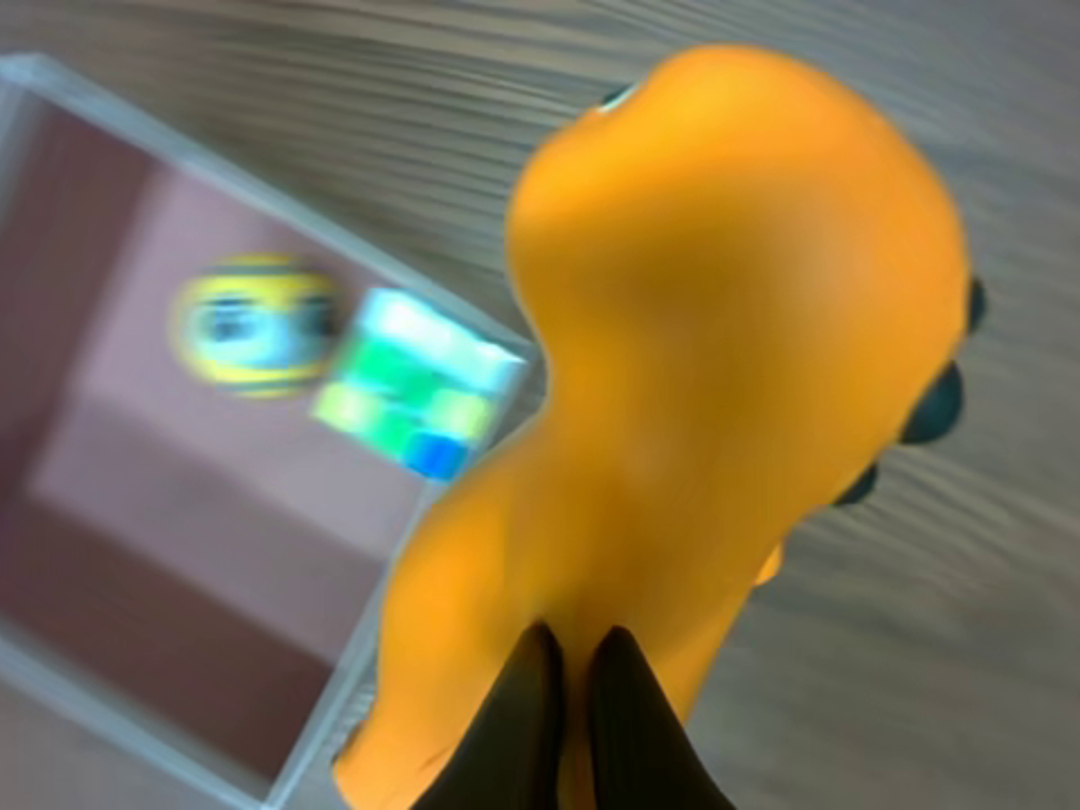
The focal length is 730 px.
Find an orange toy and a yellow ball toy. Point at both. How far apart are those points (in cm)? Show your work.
Orange toy: pixel (653, 498), depth ≈ 8.8 cm
Yellow ball toy: pixel (253, 318), depth ≈ 26.7 cm
Offset across the image ≈ 13.3 cm
Depth offset = 26.7 − 8.8 = 17.9 cm
Straight-line distance = √(offset across the image² + depth offset²) = √(13.3² + 17.9²) = 22.3 cm
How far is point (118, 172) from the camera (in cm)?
31.1
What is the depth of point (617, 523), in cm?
8.8
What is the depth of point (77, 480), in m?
0.347
